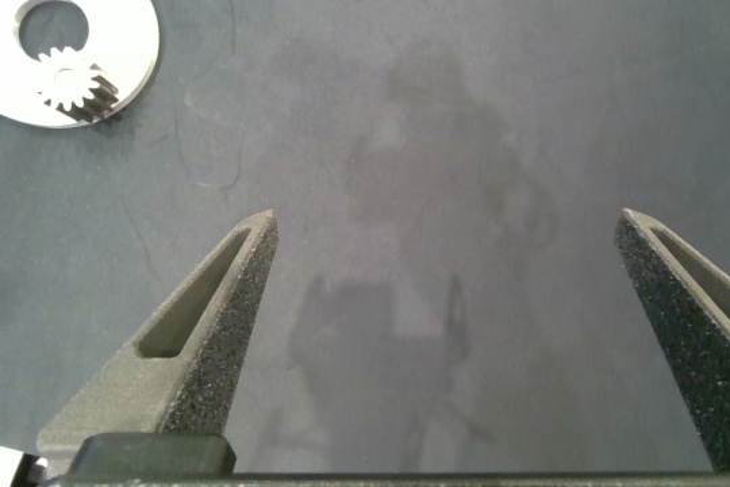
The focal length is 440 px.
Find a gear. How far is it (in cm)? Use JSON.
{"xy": [80, 94], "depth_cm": 28.2}
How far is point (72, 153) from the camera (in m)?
0.313
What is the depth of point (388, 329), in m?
0.333
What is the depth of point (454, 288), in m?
0.340
